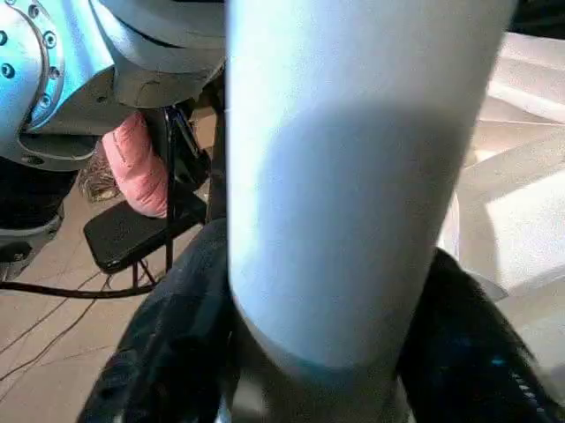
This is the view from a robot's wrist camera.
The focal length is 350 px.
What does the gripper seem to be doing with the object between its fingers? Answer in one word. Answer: Holding
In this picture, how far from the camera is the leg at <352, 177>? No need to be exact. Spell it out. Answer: fifty-two millimetres
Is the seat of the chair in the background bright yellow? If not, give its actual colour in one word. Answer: Black
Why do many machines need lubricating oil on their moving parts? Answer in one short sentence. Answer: Oil reduces friction and wear between parts that rub together.
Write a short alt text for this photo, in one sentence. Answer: A pale, smooth, rounded object fills the view between dark gripper fingers, with a robot arm and a chair behind it.
